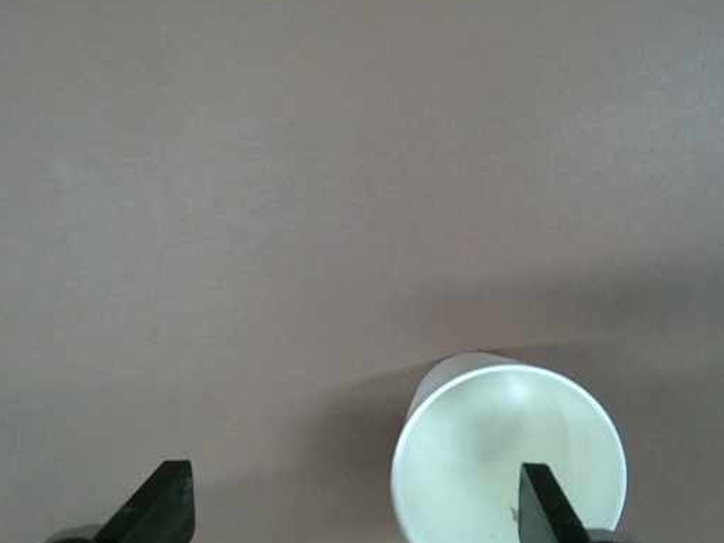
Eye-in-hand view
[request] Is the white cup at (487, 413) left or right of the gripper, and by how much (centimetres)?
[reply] Right: 5.5 centimetres.
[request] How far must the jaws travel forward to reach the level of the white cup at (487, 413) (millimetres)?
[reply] 96 millimetres.
